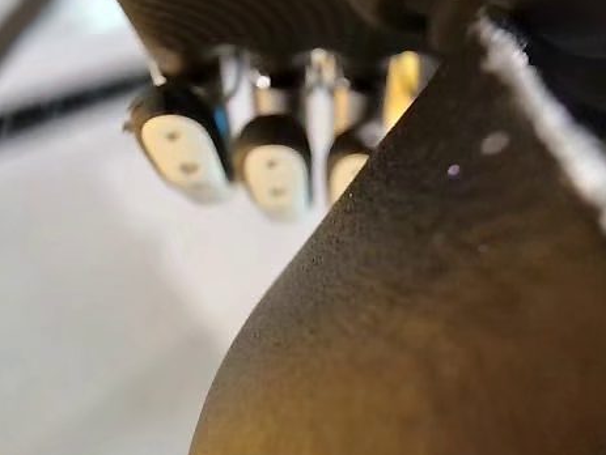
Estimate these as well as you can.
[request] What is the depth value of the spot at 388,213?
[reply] 6.5 cm.
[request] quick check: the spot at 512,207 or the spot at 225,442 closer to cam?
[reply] The spot at 512,207.
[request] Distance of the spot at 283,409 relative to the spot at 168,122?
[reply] 7.8 cm.
